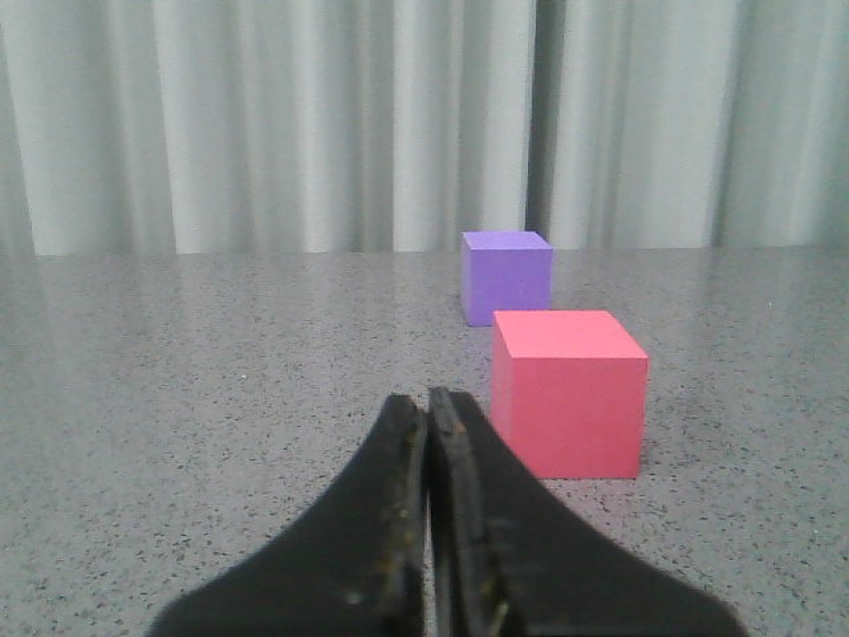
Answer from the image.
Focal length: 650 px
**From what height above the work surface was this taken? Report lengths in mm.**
174 mm

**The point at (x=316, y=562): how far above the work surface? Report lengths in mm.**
128 mm

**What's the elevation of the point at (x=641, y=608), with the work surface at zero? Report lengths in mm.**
130 mm

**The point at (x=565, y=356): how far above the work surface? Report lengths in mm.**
61 mm

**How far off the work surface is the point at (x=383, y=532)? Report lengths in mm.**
127 mm

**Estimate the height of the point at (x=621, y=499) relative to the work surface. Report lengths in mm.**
0 mm

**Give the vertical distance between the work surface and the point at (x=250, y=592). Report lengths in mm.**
130 mm

